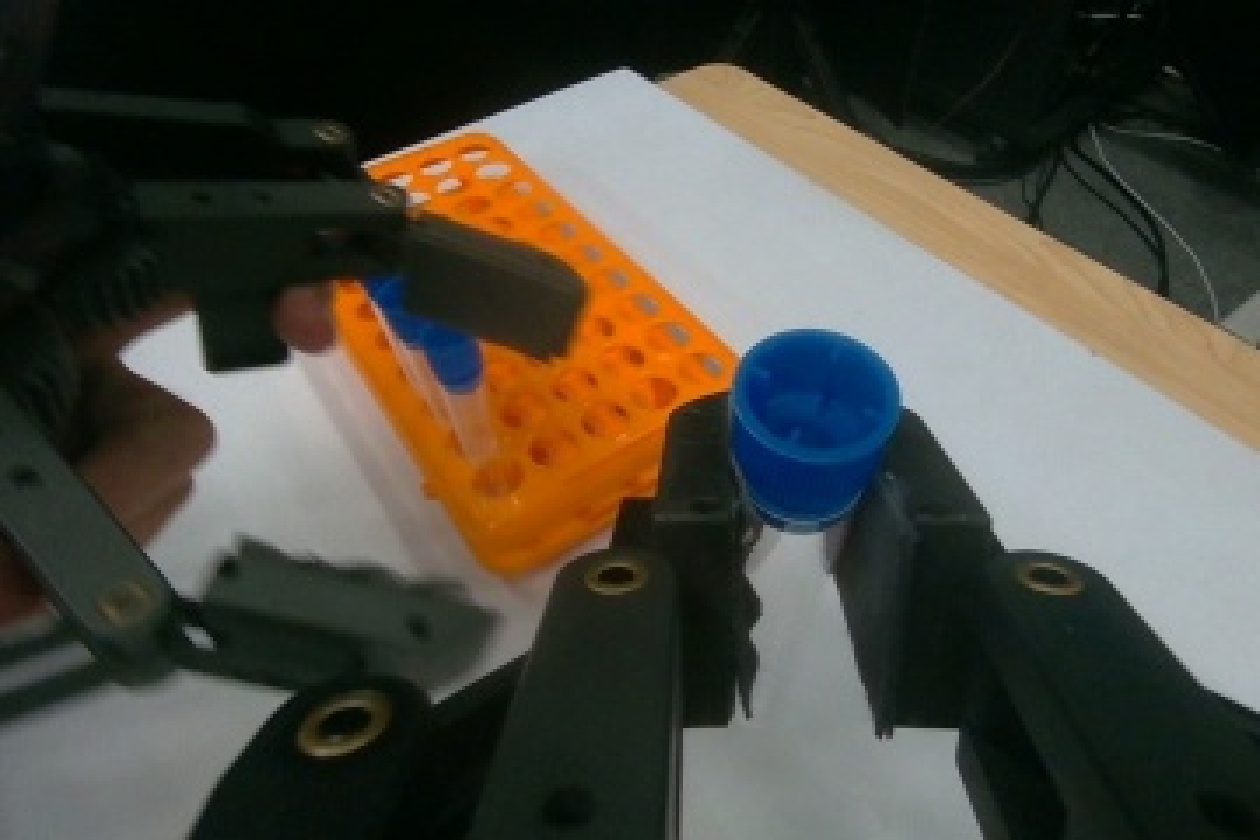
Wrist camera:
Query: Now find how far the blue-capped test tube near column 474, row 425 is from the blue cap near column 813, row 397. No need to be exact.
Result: 177mm
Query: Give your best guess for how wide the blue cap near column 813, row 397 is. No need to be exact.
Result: 17mm
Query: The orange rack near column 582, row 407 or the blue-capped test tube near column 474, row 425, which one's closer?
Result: the blue-capped test tube
